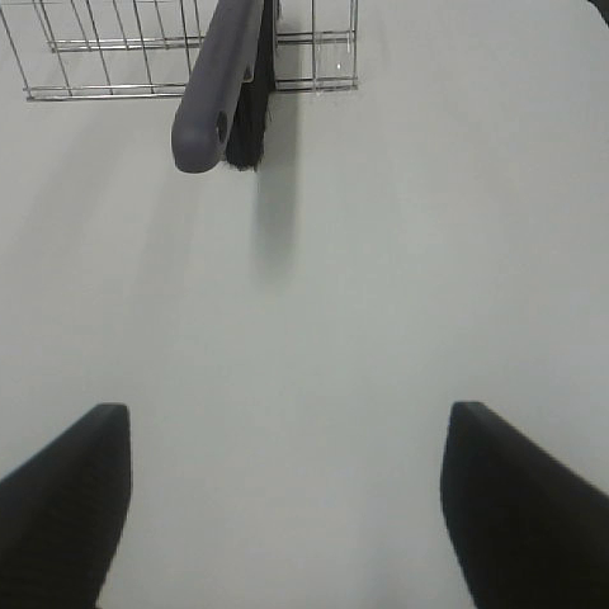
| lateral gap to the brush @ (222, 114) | left 3 cm |
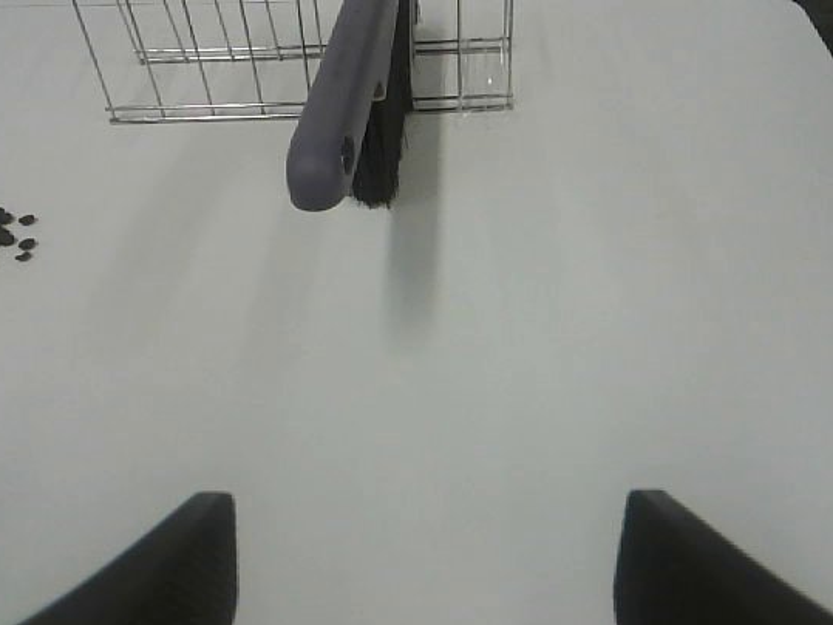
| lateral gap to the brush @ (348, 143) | left 3 cm |
